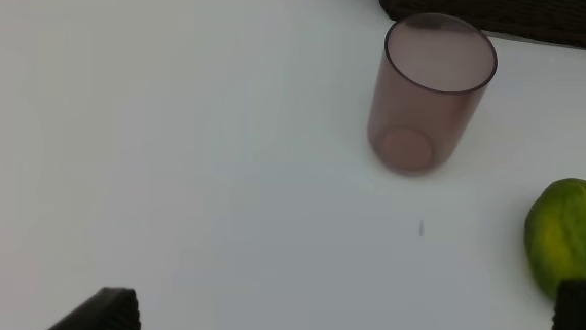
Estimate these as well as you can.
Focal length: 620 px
Should you shift left or right to be lined up with the mauve cup? Tell me briefly. Answer: Right!
How far ahead, along the approach direction, is the mauve cup from the gripper fingers? Tell me briefly. Answer: Roughly 293 millimetres.
Give the lateral move that would center the gripper on the green fruit. Tell me briefly. Answer: About 140 millimetres right.
Along the direction of approach, how far does the green fruit lie ahead of the tips? Tell me briefly. Answer: 214 millimetres.
